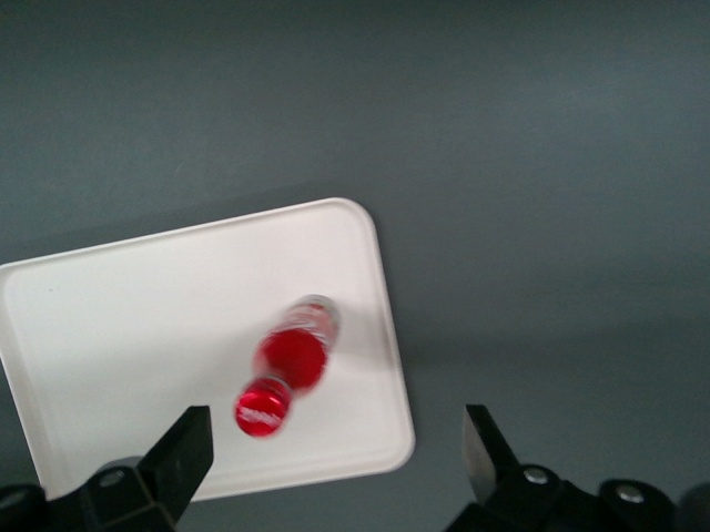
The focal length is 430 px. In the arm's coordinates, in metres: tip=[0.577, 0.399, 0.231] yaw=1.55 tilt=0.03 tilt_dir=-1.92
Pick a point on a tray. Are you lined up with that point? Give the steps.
Tray: at (124, 333)
Where the gripper would land: (358, 292)
Gap right in the picture ≈ -0.226 m
Gap up in the picture ≈ -0.036 m
Picture right, in the arm's axes = (cos(yaw), sin(yaw)) = (cos(1.55), sin(1.55)) = (0.021, 1.000)
Picture up, in the arm's axes = (-sin(yaw), cos(yaw)) = (-1.000, 0.021)
Move = gap right × picture right + gap up × picture up = -0.226 × (0.021, 1.000) + (-0.036) × (-1.000, 0.021) = (0.031, -0.227) m
Goal = tip + move = (0.577, 0.399) + (0.031, -0.227) = (0.608, 0.172) m
Length of the move = √(0.031² + (-0.227)²) = 0.229 m
Lined up (within 0.02 m)? 0.229 ≥ 0.02, so no
